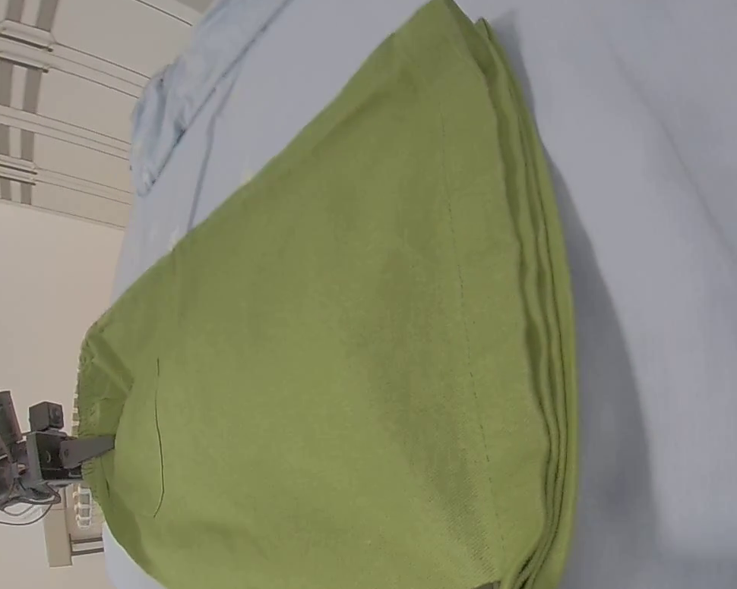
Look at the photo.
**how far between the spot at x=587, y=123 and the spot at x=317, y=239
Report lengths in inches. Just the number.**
4.2

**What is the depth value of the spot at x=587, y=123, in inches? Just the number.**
4.1

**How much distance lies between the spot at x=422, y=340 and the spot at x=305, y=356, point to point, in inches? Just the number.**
2.3

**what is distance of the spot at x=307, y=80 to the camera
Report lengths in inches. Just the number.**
11.3

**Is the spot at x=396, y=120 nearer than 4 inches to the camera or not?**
No

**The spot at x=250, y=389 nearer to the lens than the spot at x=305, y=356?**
No

